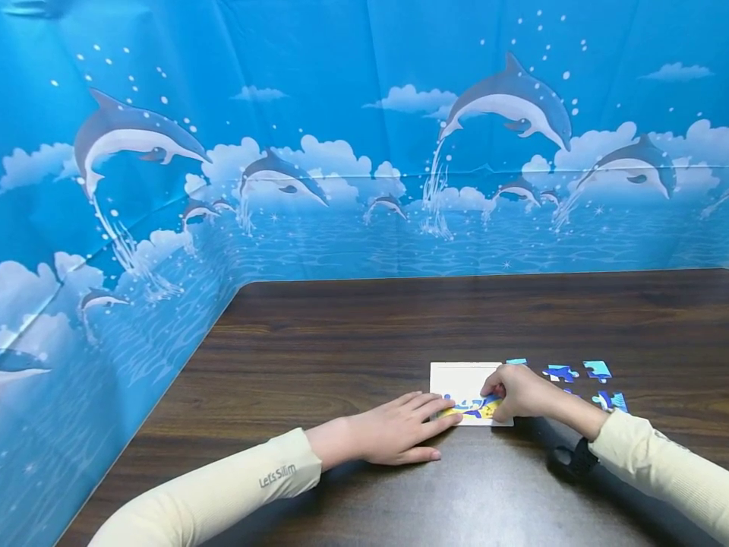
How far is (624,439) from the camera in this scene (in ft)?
1.008

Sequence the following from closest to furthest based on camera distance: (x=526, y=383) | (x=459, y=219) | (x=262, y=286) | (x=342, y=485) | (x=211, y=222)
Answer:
(x=526, y=383) → (x=342, y=485) → (x=459, y=219) → (x=211, y=222) → (x=262, y=286)

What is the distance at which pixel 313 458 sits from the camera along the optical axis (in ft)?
1.194

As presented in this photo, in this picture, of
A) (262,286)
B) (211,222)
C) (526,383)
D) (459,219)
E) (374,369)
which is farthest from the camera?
(262,286)

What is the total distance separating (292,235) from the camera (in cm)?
73.4

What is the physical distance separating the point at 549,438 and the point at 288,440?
0.313m

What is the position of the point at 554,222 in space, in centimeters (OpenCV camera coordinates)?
(33.9, -10.2, 60.6)

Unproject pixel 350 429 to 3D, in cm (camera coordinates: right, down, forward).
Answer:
(-1.5, 19.2, 40.3)

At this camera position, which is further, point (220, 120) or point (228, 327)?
point (228, 327)

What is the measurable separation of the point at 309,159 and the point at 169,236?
0.887 ft

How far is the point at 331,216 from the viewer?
2.254 feet

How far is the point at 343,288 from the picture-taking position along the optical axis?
30.51 inches

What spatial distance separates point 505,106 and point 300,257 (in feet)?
1.598

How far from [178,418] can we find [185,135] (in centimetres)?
48.7

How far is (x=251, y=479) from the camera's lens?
1.124 ft

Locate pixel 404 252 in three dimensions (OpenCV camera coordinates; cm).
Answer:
(8.1, -4.7, 70.9)

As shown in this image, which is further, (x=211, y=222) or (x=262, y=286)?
(x=262, y=286)

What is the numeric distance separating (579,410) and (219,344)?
582 millimetres

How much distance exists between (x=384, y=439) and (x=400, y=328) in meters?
0.249

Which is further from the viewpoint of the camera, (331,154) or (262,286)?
(262,286)

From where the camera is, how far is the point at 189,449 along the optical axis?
1.706 ft

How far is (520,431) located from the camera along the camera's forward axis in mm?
441

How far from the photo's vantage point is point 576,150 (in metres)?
0.518
